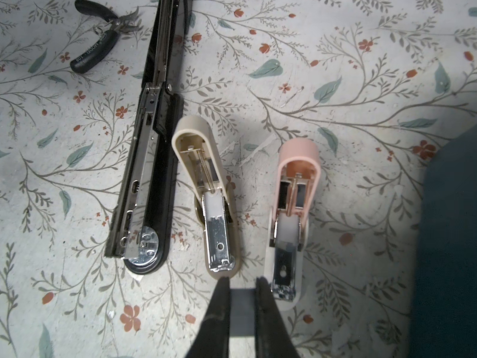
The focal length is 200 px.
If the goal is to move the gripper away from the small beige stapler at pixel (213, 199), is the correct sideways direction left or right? right
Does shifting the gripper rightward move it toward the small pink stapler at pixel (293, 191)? yes
